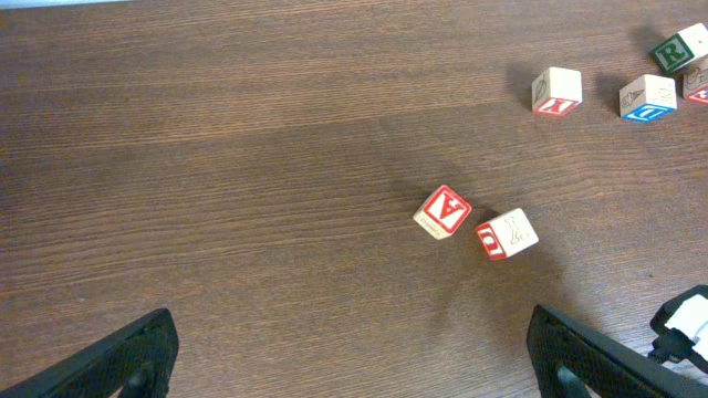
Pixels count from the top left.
If the blue-marked cube at 647,95 and the red-lettered block at 440,215 were both pushed leftward across the camera's view, which of the red-lettered block at 440,215 or the blue-marked cube at 647,95 would be in the lead?
the red-lettered block
Suppose the blue-marked cube at 647,95 and the red-lettered block at 440,215 swapped positions. From the camera's view, which side of the red-lettered block at 440,215 would the blue-marked cube at 647,95 sit on, right or left?
left
